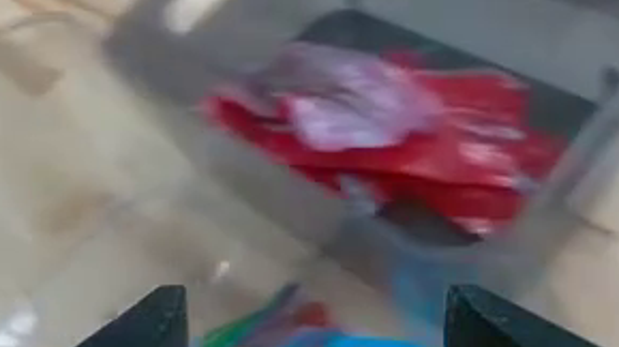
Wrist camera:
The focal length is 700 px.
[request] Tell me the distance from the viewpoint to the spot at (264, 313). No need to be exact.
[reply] 272 millimetres from the camera.
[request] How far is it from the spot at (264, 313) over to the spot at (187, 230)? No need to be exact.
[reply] About 76 millimetres apart.
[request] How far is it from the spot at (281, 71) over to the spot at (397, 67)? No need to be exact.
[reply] Just about 57 millimetres.
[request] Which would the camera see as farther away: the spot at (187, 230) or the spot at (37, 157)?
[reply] The spot at (37, 157) is further away.
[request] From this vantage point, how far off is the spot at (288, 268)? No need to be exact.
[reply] Roughly 304 millimetres.
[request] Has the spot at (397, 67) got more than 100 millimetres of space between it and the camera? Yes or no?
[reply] yes
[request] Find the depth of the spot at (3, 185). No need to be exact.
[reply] It's roughly 382 millimetres from the lens.
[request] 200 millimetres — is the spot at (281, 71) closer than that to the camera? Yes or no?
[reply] no
